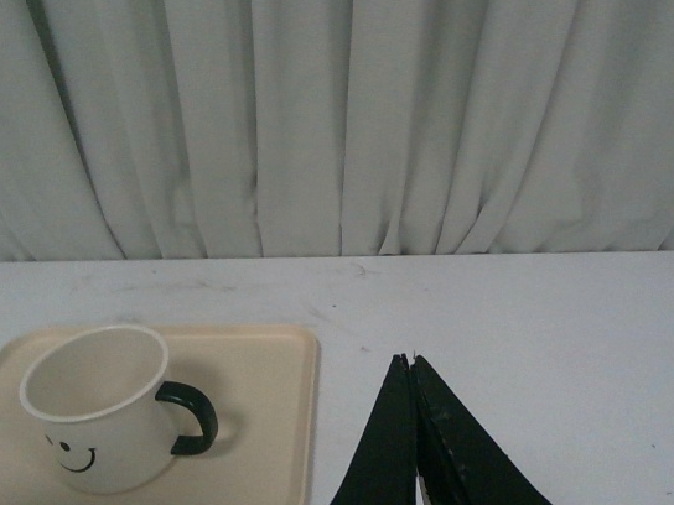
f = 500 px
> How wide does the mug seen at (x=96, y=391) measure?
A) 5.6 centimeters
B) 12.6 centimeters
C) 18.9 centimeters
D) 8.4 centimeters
D) 8.4 centimeters
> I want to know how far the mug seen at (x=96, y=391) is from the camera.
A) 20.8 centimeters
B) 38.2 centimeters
B) 38.2 centimeters
